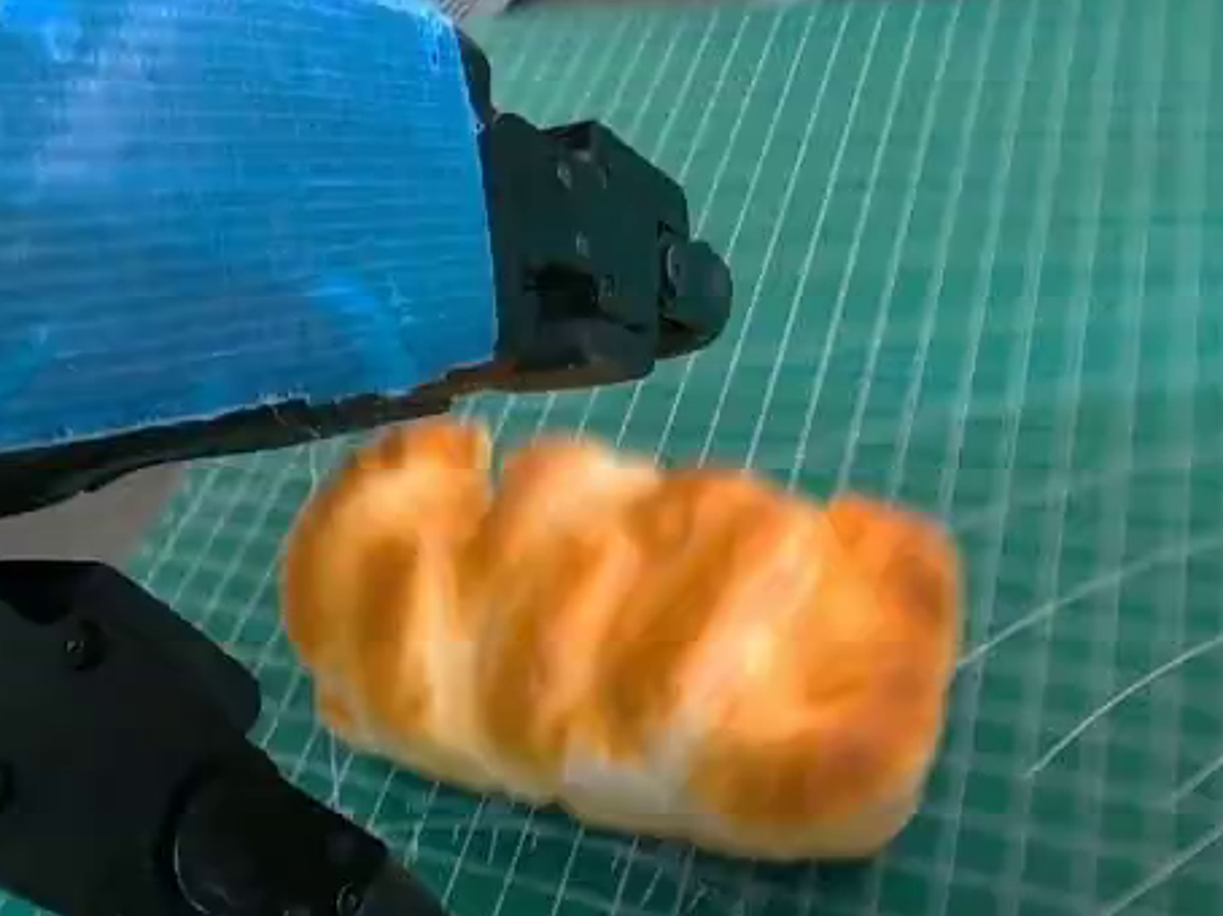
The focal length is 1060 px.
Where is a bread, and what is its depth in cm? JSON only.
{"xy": [704, 656], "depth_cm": 15.2}
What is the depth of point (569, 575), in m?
0.167
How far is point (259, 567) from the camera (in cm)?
23.7
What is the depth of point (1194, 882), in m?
0.151
